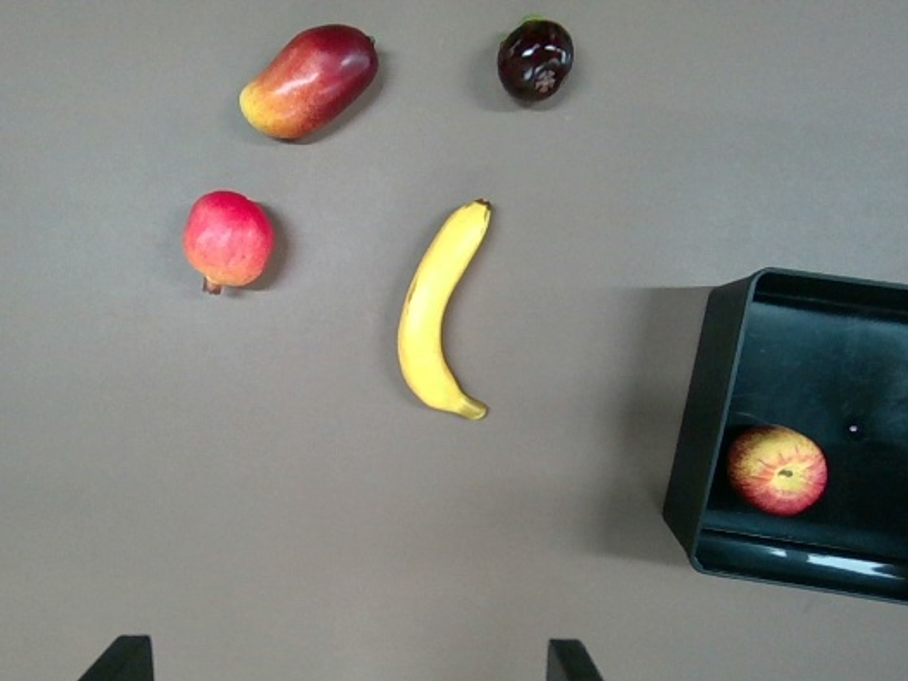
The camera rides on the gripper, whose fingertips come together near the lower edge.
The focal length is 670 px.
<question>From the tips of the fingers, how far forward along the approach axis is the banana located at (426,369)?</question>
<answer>Roughly 432 millimeters.</answer>
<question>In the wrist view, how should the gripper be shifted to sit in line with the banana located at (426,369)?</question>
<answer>Right 40 millimeters, up 70 millimeters.</answer>
